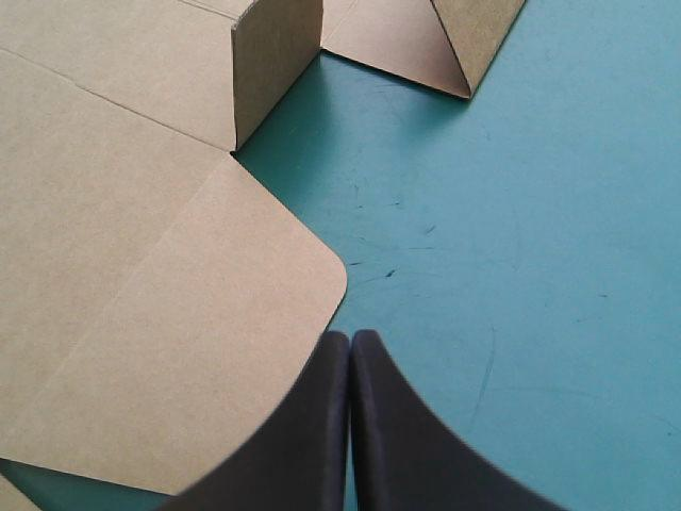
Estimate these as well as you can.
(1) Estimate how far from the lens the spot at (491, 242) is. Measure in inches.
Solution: Approx. 10.7 inches.
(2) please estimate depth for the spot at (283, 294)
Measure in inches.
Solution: Approx. 10.2 inches.
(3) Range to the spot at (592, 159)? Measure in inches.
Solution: Approx. 11.6 inches.
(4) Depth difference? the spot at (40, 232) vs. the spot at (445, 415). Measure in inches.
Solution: Approx. 1.9 inches.
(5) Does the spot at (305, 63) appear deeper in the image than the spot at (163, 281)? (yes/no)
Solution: Yes.
